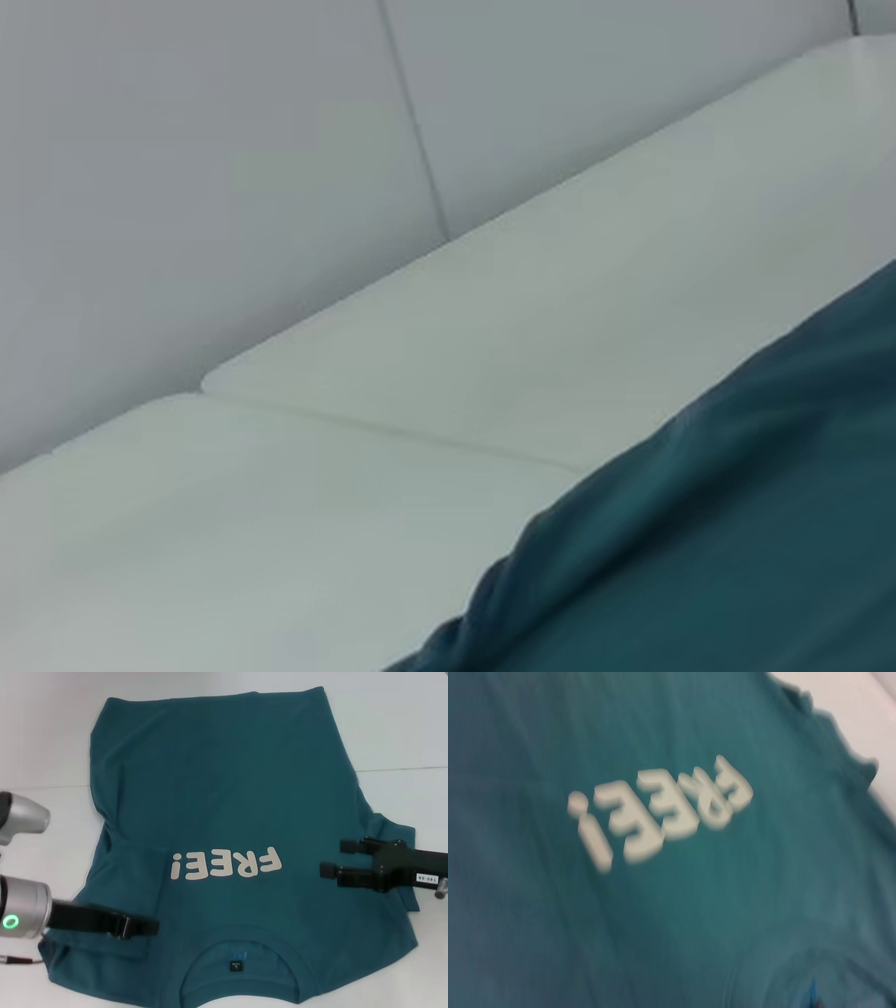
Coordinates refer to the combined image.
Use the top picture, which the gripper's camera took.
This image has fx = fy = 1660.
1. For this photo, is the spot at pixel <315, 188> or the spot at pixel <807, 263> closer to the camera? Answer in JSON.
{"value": "spot at pixel <807, 263>"}
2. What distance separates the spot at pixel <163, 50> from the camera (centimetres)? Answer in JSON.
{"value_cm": 97.0}
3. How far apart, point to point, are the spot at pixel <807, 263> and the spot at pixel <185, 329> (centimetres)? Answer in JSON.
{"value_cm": 37.7}
